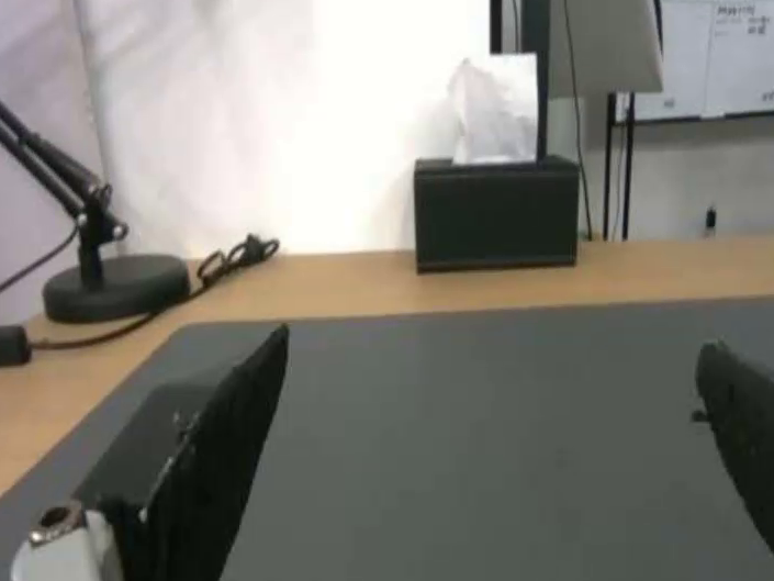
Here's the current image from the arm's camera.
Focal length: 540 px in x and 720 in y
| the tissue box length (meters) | 0.200 |
